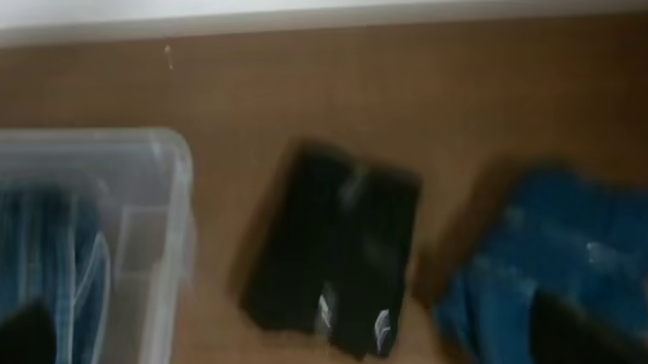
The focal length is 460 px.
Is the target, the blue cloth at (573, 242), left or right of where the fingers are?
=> From what I can see, right.
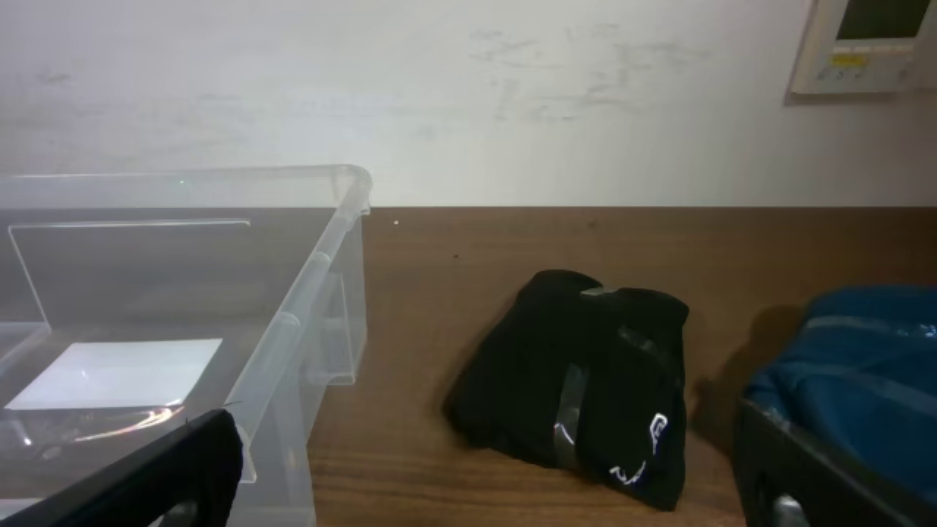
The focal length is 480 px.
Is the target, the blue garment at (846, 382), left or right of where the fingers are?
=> From what I can see, right.
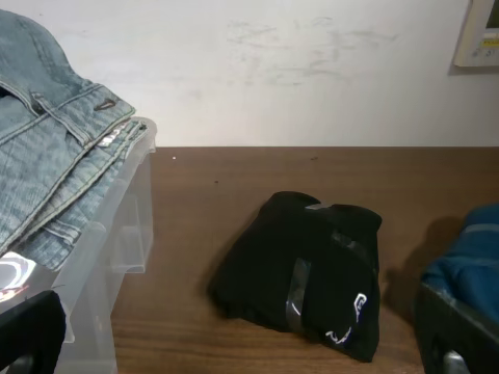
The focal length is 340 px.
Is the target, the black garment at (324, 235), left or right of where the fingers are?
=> From what I can see, right.
